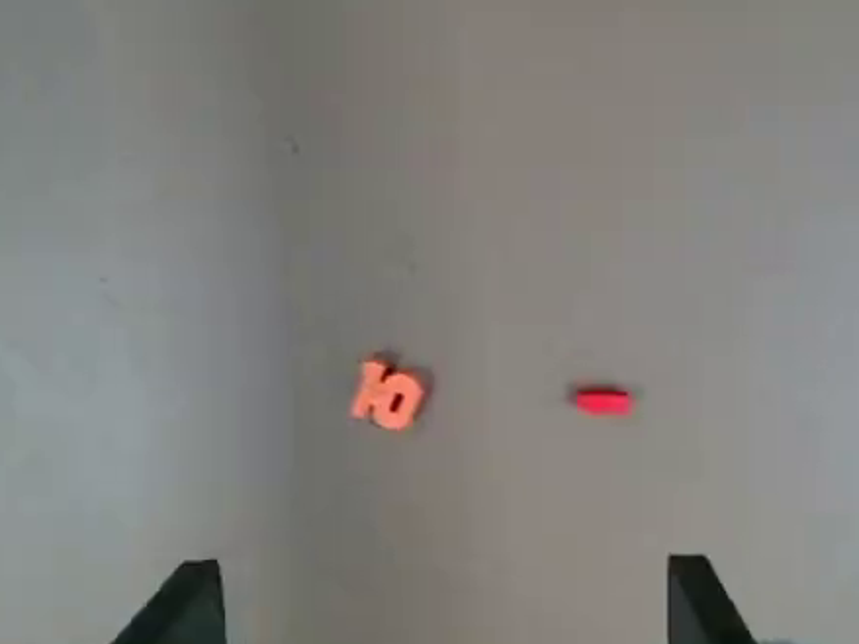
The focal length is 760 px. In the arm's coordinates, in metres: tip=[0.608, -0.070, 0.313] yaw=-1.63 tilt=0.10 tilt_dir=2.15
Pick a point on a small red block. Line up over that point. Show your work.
Small red block: at (605, 402)
Spot straight below the gripper: (521, 298)
Gap right in the image ~ 0.052 m
Gap up in the image ~ -0.061 m
Image right, in the arm's axes = (cos(yaw), sin(yaw)) = (cos(-1.63), sin(-1.63)) = (-0.059, -0.998)
Image up, in the arm's axes = (-sin(yaw), cos(yaw)) = (0.998, -0.059)
Move = gap right * image right + gap up * image up = 0.052 * (-0.059, -0.998) + (-0.061) * (0.998, -0.059) = (-0.064, -0.048) m
Goal = tip + move = (0.608, -0.070) + (-0.064, -0.048) = (0.544, -0.118) m
Distance to move = sqrt((-0.064)**2 + (-0.048)**2) = 0.080 m
Lined up already (within 0.02 m)? 0.080 >= 0.02, so no
